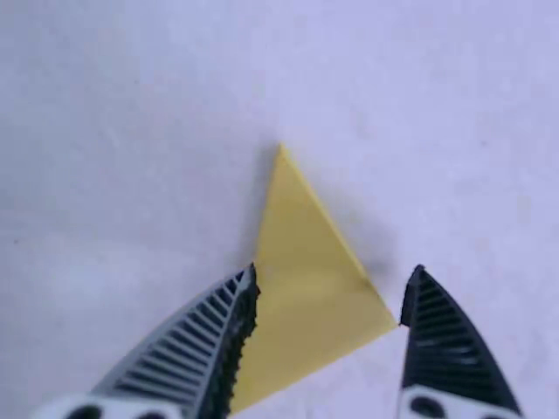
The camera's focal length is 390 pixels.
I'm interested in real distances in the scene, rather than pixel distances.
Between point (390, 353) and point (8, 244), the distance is 12.7 cm.
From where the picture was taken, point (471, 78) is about 11.3 cm away.
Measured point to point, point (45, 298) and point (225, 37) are 9.9 cm apart.
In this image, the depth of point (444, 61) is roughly 11.2 cm.
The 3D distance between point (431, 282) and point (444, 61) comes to 6.2 cm.
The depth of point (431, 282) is 10.7 cm.
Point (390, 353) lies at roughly 13.2 cm from the camera.
